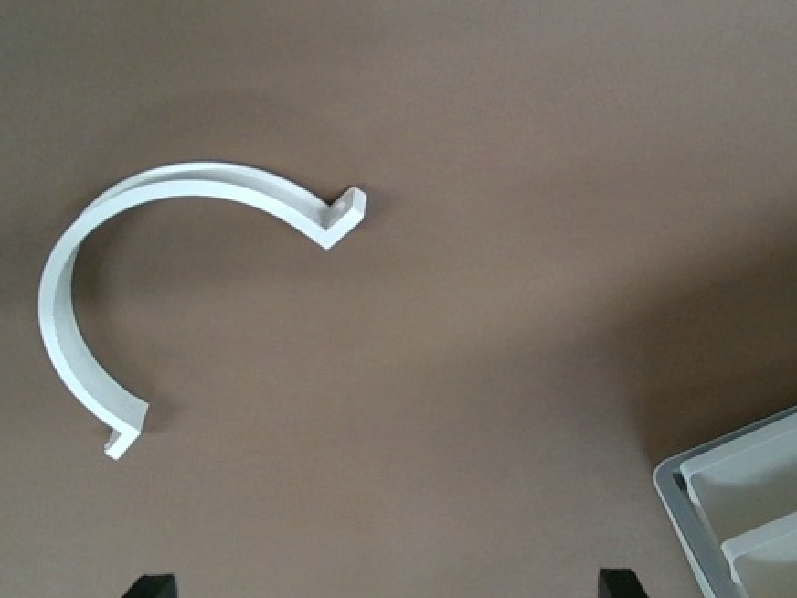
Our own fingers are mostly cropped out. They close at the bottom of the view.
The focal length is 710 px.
Query: Do we move right or left to line up with the white curved clip?
Result: Left
Query: how much up/down does the arm need to go, in the gripper frame, to face the white curved clip straight on
Use mm.
Result: Up 107 millimetres
